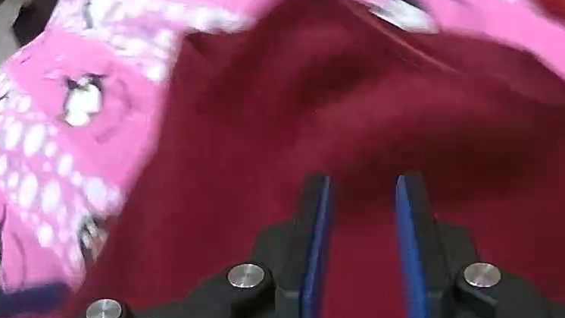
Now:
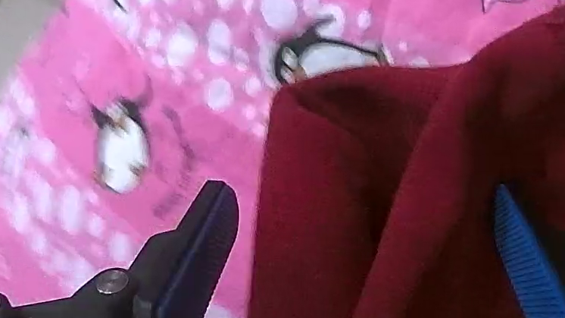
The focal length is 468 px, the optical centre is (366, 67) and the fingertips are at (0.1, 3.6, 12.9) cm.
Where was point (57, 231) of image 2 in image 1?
[19, 156]
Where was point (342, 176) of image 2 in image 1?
[195, 87]
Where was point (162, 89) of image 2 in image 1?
[118, 68]
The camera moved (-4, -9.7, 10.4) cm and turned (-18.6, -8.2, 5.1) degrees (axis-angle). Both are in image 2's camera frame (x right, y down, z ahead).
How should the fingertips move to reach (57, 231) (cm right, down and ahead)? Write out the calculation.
Match in image 1: (19, 156)
Lens distortion: large, but it mostly cancels out here
Without the rotation = (19, 156) rotated by (18.6, 8.2, -5.1) degrees = (120, 26)
Shift in y = 26 - 231 = -205 px
Pixels from centre = 26 - 67 = -41 px
Depth = (focal length · move down - pixels from centre · move ahead) / shift = (468 · (-9.7) - (-41) · 10.4) / (-205) = (-4539.6 - (-426.4)) / (-205) = -4113.2 / (-205) = 20.1 cm
Right of the camera ≈ -16.7 cm
Down from the camera ≈ 8.8 cm
From the fingertips = (right, down, depth) - fingertips = (-16.7, 8.8, 20.1) - (0.1, 3.6, 12.9) = (-16.8, 5.2, 7.2) cm
Would the fingertips close on that exact spot? no
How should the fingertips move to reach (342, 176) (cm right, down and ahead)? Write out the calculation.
Match in image 1: (195, 87)
Lens distortion: small
Without the rotation = (195, 87) rotated by (18.6, 8.2, -5.1) degrees = (259, -54)
Shift in y = -54 - 176 = -230 px
Pixels from centre = -54 - 67 = -121 px
Depth = (focal length · move down - pixels from centre · move ahead) / shift = (468 · (-9.7) - (-121) · 10.4) / (-230) = (-4539.6 - (-1258.4)) / (-230) = -3281.2 / (-230) = 14.3 cm
Right of the camera = (x - centre x) · depth / focal length = (342 - 366) · 14.3 / 468 = -0.7 cm
Down from the camera = (y - centre y) · depth / focal length = (176 - 67) · 14.3 / 468 = 3.3 cm
From the fingertips = (right, down, depth) - fingertips = (-0.7, 3.3, 14.3) - (0.1, 3.6, 12.9) = (-0.8, -0.3, 1.4) cm
Would the fingertips close on that exact spot? maybe
